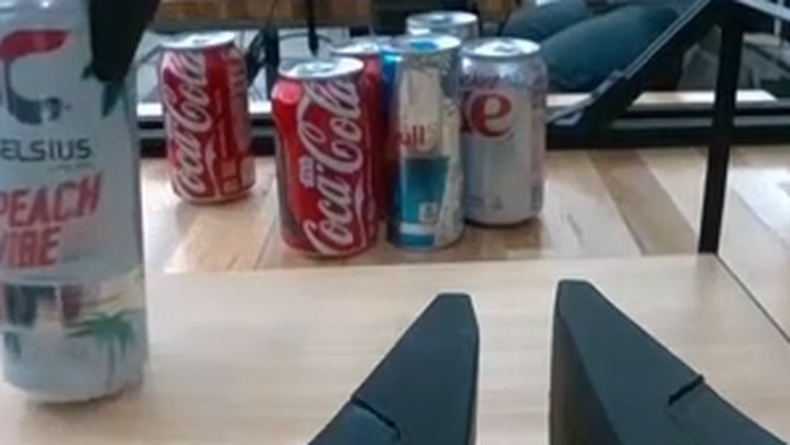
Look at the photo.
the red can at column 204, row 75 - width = 0.06 metres
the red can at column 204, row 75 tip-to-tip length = 0.13 metres
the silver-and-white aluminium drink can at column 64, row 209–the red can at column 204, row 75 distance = 0.31 metres
